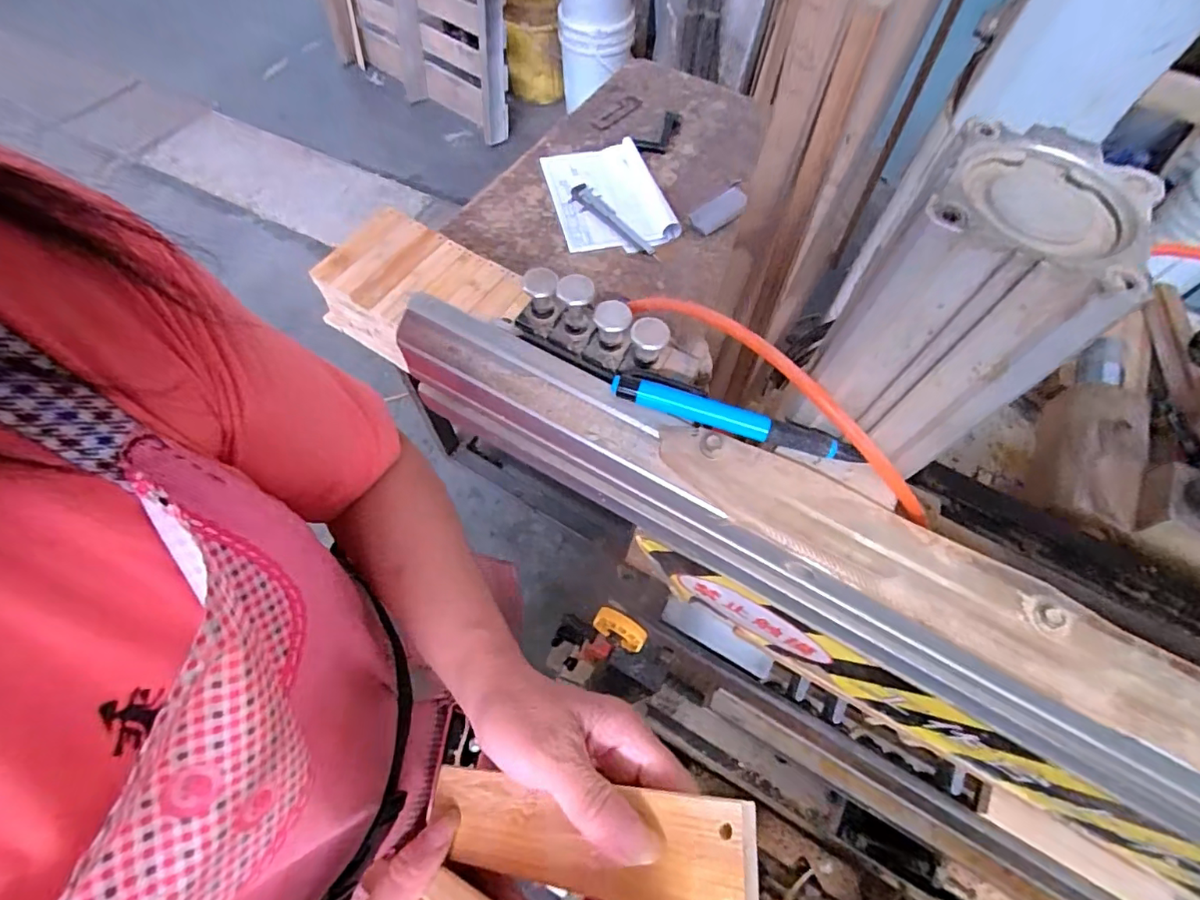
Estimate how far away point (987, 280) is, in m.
0.182
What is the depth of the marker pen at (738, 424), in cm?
26.1
